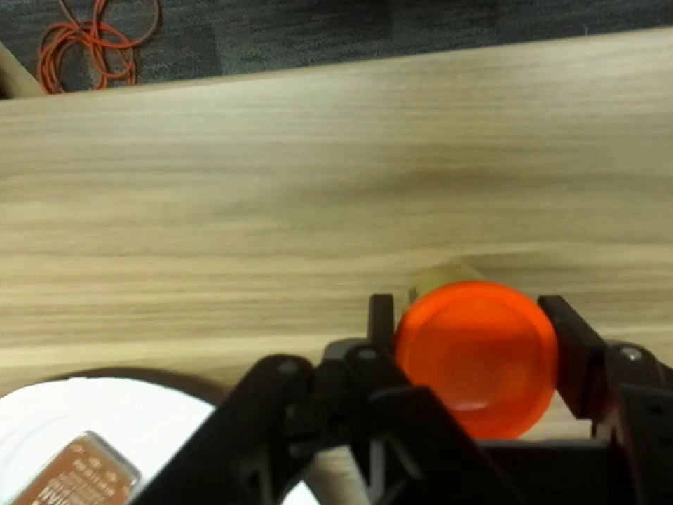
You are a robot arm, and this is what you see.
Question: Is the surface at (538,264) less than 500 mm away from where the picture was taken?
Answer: yes

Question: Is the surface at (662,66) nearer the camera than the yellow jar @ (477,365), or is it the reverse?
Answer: the yellow jar @ (477,365)

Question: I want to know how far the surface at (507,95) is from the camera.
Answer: 204 mm

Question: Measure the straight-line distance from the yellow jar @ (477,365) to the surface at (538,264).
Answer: 95 mm

